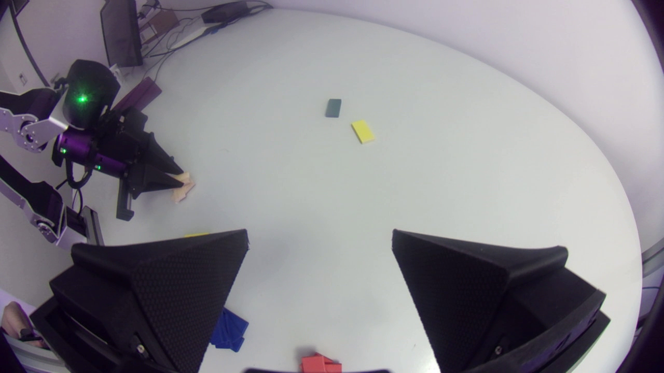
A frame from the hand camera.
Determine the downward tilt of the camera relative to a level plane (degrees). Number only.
60

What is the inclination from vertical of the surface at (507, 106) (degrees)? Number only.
90

